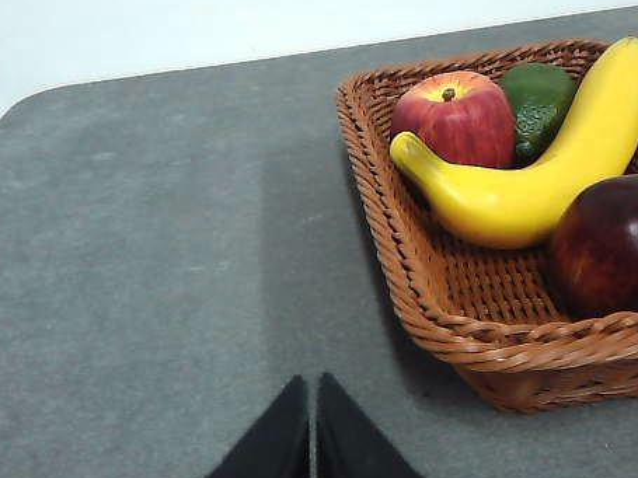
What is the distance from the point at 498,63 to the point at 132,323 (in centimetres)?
28.9

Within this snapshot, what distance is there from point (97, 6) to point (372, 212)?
0.50m

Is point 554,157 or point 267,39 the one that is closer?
point 554,157

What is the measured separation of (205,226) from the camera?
411 millimetres

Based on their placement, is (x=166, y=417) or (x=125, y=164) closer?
(x=166, y=417)

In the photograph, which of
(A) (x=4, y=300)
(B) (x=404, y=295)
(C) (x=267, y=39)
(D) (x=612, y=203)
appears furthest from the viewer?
(C) (x=267, y=39)

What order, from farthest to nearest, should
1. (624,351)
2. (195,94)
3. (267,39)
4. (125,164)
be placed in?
1. (267,39)
2. (195,94)
3. (125,164)
4. (624,351)

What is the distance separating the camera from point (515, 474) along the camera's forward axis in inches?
9.26

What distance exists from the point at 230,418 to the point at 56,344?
0.11 metres

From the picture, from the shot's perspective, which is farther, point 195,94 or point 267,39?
point 267,39

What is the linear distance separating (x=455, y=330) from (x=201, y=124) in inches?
15.93

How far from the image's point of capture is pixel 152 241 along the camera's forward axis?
0.40 m

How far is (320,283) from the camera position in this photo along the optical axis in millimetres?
346

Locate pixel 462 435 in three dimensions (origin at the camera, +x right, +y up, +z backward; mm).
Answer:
(56, -77, -252)

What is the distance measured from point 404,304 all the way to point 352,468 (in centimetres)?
14.8

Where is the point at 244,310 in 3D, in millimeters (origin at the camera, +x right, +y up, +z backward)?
(-39, -38, -334)

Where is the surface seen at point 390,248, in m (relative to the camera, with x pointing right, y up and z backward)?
(0.030, -0.004, -0.263)

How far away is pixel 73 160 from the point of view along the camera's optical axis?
0.53 m

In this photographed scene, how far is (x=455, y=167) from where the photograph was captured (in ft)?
1.01

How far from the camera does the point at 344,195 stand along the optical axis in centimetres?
42.5

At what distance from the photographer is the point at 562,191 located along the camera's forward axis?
30.9 cm

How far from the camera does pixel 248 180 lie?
1.513 feet

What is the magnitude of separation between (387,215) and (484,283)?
0.07 m
